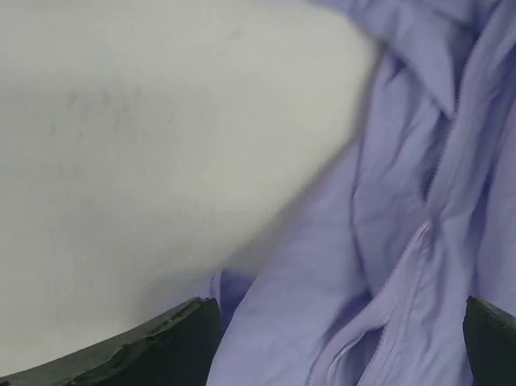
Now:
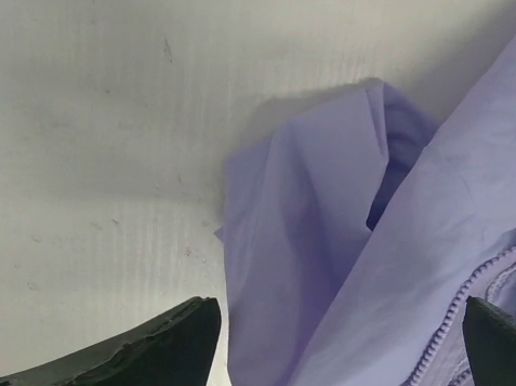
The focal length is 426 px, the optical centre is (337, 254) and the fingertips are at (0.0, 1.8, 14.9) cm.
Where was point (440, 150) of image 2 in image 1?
[247, 308]
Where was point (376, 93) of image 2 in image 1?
[217, 279]
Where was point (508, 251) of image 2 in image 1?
[324, 349]
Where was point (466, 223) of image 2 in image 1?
[278, 343]
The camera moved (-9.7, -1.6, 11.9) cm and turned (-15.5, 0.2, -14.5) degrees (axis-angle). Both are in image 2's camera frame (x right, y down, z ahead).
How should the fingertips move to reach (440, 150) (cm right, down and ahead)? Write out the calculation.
Match in image 1: (247, 308)
Lens distortion: small
Without the rotation = (247, 308) rotated by (15.5, -0.2, 14.5) degrees = (248, 168)
Disparity in x = 248 - 440 = -192 px
Pixels from centre = 248 - 337 = -89 px
Depth = (focal length * move right - pixels from centre * move ahead) / disparity = (426 * (-9.7) - (-89) * 11.9) / (-192) = (-4132.2 - (-1059.1)) / (-192) = -3073.1 / (-192) = 16.0 cm
Right of the camera = (x - centre x) * depth / focal length = (440 - 337) * 16.0 / 426 = 3.9 cm
Down from the camera = (y - centre y) * depth / focal length = (150 - 254) * 16.0 / 426 = -3.9 cm
From the fingertips = (right, down, depth) - fingertips = (3.9, -3.9, 16.0) - (0.0, 1.8, 14.9) = (3.9, -5.7, 1.1) cm
Would closing now pinch that exact spot? no
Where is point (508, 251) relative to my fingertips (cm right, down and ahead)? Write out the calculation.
Match in image 1: (324, 349)
Lens distortion: small
Without the rotation = (324, 349) rotated by (15.5, -0.2, 14.5) degrees = (314, 227)
Disparity in x = 314 - 508 = -194 px
Pixels from centre = 314 - 337 = -23 px
Depth = (focal length * move right - pixels from centre * move ahead) / disparity = (426 * (-9.7) - (-23) * 11.9) / (-194) = (-4132.2 - (-273.7)) / (-194) = -3858.5 / (-194) = 19.9 cm
Right of the camera = (x - centre x) * depth / focal length = (508 - 337) * 19.9 / 426 = 8.0 cm
Down from the camera = (y - centre y) * depth / focal length = (251 - 254) * 19.9 / 426 = -0.1 cm
From the fingertips = (right, down, depth) - fingertips = (8.0, -0.1, 19.9) - (0.0, 1.8, 14.9) = (8.0, -1.9, 5.0) cm
Would closing now pinch that exact spot? no
